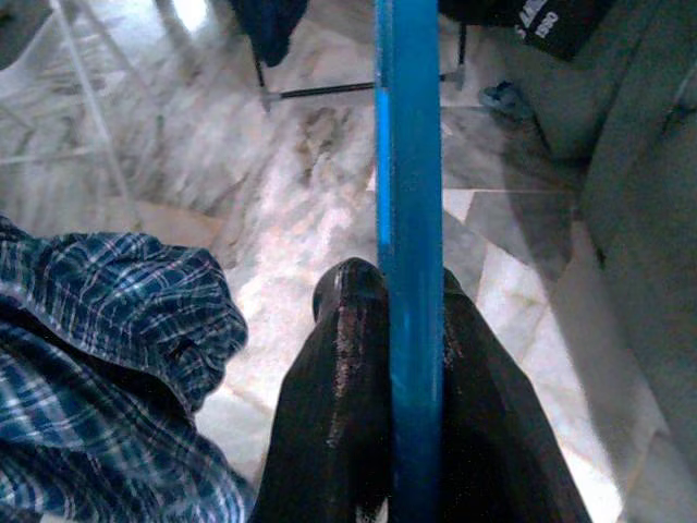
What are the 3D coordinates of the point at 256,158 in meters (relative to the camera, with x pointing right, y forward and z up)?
(-0.232, 1.098, 0.249)

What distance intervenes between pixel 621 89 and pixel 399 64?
81.0 centimetres

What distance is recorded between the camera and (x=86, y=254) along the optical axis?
228 mm

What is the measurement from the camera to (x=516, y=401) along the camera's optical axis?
0.193ft

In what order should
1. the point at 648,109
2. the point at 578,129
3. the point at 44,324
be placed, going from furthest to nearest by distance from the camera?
the point at 578,129 → the point at 648,109 → the point at 44,324

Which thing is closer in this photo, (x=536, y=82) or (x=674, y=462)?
(x=674, y=462)

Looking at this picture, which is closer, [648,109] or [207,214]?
[648,109]

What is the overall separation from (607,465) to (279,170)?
0.880 m

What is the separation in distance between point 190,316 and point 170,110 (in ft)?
3.750

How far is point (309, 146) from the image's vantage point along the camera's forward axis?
110.3 centimetres

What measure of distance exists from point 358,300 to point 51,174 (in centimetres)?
132.9

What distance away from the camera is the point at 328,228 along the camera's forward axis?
96.2 cm

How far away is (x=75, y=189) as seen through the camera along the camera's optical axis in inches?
42.98

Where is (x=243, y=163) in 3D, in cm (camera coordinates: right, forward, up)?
(-26.3, 109.1, 23.4)

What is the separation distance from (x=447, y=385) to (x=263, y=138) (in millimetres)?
1147

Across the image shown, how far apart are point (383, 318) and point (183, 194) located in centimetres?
107.7

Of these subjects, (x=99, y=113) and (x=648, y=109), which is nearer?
(x=648, y=109)

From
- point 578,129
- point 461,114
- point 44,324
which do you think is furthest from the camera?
point 461,114

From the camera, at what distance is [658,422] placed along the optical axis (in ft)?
2.373

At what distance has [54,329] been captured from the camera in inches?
7.66

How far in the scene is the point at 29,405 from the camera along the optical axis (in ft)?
0.567

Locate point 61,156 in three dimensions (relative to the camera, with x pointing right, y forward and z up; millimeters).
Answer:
(-766, 1159, 270)

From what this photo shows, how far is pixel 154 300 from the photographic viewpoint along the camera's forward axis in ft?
0.809
